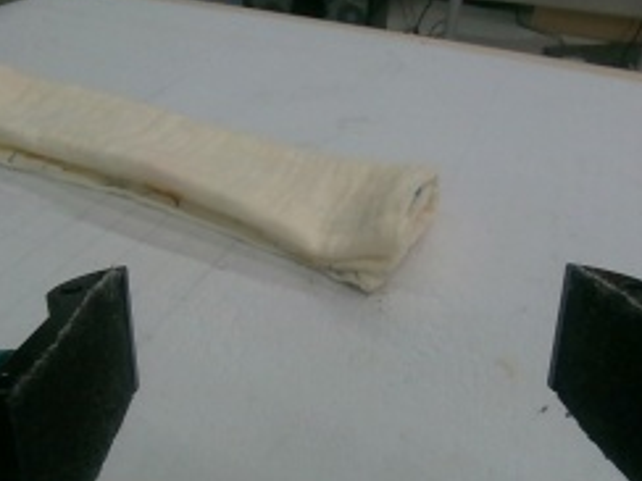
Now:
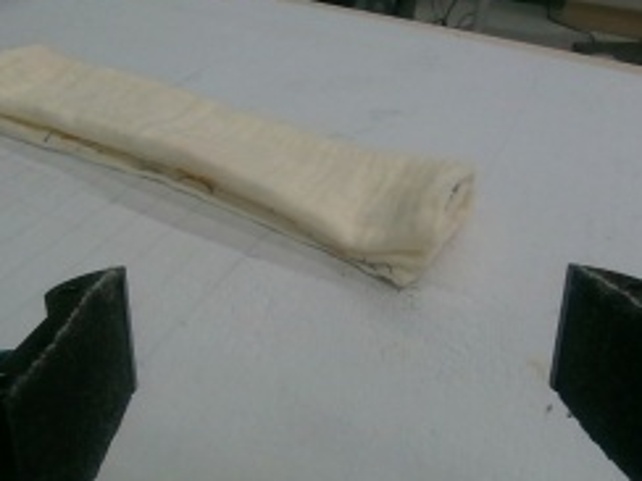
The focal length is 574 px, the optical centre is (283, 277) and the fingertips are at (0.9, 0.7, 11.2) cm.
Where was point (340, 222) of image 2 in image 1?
[306, 230]
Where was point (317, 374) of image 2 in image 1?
[285, 383]
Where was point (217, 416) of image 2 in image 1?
[186, 428]
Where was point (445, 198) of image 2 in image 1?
[409, 202]
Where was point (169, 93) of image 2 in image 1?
[135, 108]
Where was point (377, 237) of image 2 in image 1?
[342, 244]
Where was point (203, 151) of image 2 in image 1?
[168, 164]
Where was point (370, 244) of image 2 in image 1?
[335, 251]
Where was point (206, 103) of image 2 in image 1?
[172, 117]
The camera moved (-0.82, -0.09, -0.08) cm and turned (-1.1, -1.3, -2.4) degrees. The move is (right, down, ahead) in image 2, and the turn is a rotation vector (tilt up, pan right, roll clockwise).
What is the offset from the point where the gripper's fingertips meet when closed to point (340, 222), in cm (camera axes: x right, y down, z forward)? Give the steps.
Match in image 1: (306, 230)
Lens distortion: small
Corrected for the turn = (306, 230) rotated by (1.1, 1.3, 2.4) degrees = (321, 220)
Disparity in x = 321 - 340 = -19 px
Pixels from centre = 321 - 283 = 38 px
Depth = (focal length * move right - pixels from centre * move ahead) / disparity = (574 * (-0.82) - 38 * (-0.08)) / (-19) = (-470.68 - (-3.04)) / (-19) = -467.64 / (-19) = 24.6 cm
Right of the camera = (x - centre x) * depth / focal length = (340 - 283) * 24.6 / 574 = 2.4 cm
Down from the camera = (y - centre y) * depth / focal length = (222 - 277) * 24.6 / 574 = -2.4 cm
Offset = (right, down, depth) - fingertips = (2.4, -2.4, 24.6) - (0.9, 0.7, 11.2) = (1.5, -3.1, 13.4) cm
Between the fingers? no
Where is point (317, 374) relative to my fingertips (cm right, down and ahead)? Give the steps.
Match in image 1: (285, 383)
Lens distortion: small
Corrected for the turn = (285, 383) rotated by (1.1, 1.3, 2.4) degrees = (294, 372)
Disparity in x = 294 - 317 = -23 px
Pixels from centre = 294 - 283 = 11 px
Depth = (focal length * move right - pixels from centre * move ahead) / disparity = (574 * (-0.82) - 11 * (-0.08)) / (-23) = (-470.68 - (-0.88)) / (-23) = -469.8 / (-23) = 20.4 cm
Right of the camera = (x - centre x) * depth / focal length = (317 - 283) * 20.4 / 574 = 1.2 cm
Down from the camera = (y - centre y) * depth / focal length = (374 - 277) * 20.4 / 574 = 3.4 cm
Offset = (right, down, depth) - fingertips = (1.2, 3.4, 20.4) - (0.9, 0.7, 11.2) = (0.3, 2.7, 9.2) cm
Between the fingers? no
